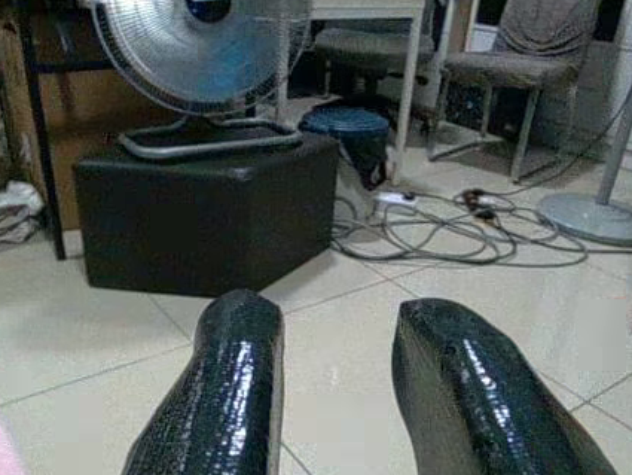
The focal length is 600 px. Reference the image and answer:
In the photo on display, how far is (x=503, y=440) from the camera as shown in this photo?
2.45 inches

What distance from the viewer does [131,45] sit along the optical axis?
3.894ft

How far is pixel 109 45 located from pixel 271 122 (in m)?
0.393

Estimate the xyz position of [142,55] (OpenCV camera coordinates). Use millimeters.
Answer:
(-344, -357, 1195)

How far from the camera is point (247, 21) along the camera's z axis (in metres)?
1.240

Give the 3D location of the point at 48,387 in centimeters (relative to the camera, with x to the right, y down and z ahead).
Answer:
(-46.4, 26.0, 101.6)

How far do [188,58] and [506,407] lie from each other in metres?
1.246

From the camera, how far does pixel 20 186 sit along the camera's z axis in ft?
5.071

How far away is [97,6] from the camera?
1158mm

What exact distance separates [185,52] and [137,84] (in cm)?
11.4

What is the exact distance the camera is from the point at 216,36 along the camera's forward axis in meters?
1.227

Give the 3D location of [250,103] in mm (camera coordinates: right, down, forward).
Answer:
(-144, -292, 1334)

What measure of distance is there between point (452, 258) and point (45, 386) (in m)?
0.971

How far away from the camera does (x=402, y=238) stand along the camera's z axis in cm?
159.4

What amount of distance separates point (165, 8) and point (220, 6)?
0.115 meters

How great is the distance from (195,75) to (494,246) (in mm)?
863

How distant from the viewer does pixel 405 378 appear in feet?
0.321

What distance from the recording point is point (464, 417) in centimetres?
6.8
